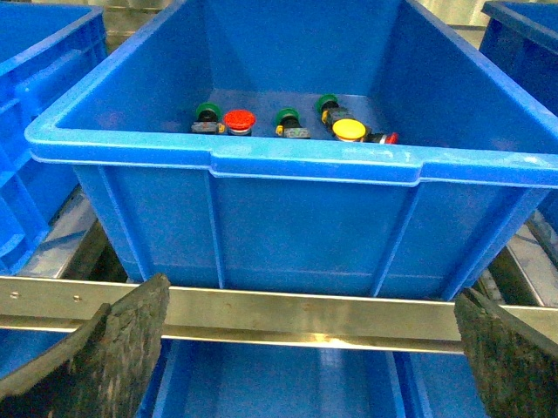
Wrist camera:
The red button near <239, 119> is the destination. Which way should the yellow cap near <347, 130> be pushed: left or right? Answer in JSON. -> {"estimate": "left"}
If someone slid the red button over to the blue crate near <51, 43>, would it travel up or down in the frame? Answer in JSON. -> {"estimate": "up"}
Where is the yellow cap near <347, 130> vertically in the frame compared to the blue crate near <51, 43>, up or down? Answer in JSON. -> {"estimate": "down"}
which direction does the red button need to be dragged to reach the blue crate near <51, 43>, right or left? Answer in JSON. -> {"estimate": "left"}
